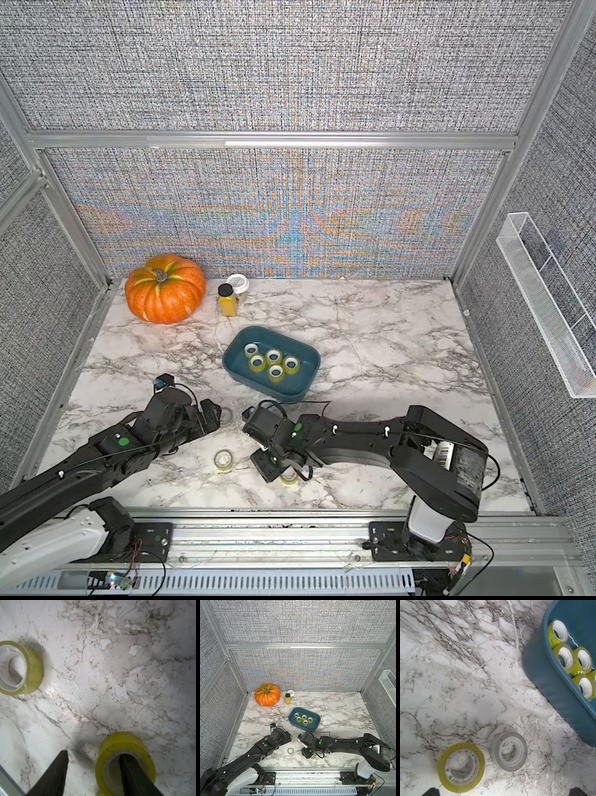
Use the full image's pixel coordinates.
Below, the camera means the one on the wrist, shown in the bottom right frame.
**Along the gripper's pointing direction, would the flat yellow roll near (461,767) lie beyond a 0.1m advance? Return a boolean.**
False

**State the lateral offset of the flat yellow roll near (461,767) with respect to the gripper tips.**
Left 4.6cm

